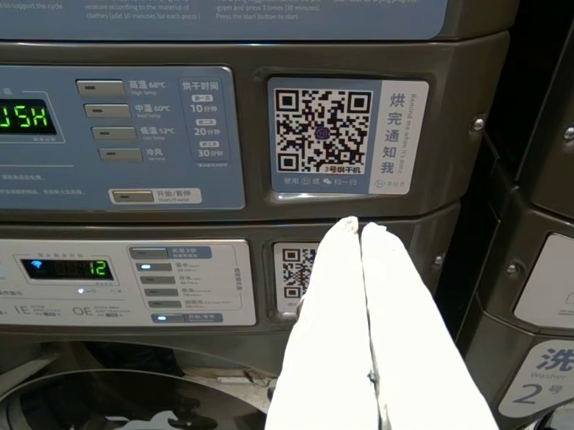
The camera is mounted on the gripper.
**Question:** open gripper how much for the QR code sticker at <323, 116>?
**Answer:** 2.4 inches

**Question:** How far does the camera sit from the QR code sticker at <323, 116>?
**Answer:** 12.1 inches

